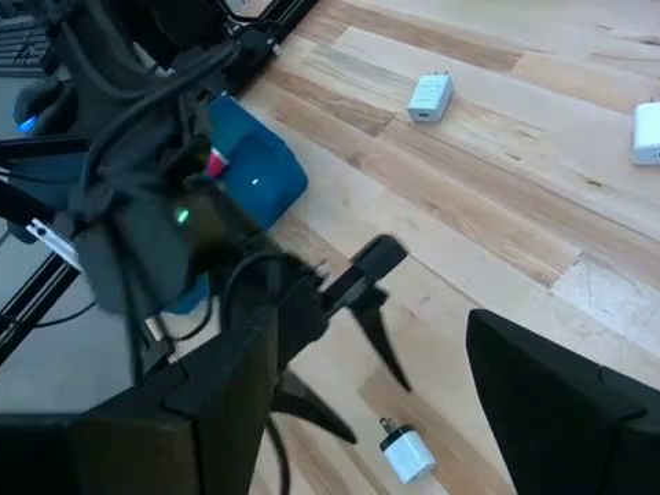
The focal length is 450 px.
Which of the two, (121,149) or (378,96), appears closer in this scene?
(121,149)

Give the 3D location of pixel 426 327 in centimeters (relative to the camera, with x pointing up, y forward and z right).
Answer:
(-7.4, 40.7, 8.9)

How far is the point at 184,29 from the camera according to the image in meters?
0.607

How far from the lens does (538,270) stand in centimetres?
38.3

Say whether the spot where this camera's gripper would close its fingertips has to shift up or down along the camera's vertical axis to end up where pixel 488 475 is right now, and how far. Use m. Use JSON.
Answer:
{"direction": "down", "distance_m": 0.154}

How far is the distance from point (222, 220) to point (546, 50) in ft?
1.329

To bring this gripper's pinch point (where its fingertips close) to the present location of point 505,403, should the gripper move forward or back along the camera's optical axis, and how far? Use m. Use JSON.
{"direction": "back", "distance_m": 0.022}

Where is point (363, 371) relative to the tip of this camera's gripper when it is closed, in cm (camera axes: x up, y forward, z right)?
(-9.7, 30.8, 2.1)

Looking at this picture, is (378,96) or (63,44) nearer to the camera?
(63,44)

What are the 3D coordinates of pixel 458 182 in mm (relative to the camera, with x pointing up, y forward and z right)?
(67, 456, 132)

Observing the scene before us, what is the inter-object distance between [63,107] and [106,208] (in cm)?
81.3

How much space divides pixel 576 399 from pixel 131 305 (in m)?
0.219

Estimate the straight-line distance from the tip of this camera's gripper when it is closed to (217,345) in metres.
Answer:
0.042

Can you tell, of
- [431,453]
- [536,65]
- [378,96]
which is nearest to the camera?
[431,453]

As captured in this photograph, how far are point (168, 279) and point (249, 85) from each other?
548mm

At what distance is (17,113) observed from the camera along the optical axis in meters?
0.870

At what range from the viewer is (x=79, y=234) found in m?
0.236

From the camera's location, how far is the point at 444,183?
46.3 centimetres

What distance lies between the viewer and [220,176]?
0.635m

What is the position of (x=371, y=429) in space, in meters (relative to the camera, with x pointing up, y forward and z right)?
(-0.160, 0.391, 0.037)

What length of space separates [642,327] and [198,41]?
63.2 centimetres

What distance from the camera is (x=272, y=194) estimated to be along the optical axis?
20.63 inches

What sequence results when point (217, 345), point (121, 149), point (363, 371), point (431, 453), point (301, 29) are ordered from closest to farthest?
point (217, 345)
point (121, 149)
point (431, 453)
point (363, 371)
point (301, 29)

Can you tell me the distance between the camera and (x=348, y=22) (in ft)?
2.152

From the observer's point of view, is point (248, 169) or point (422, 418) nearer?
point (422, 418)

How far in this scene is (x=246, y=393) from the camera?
80 millimetres

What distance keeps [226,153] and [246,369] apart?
0.601 meters
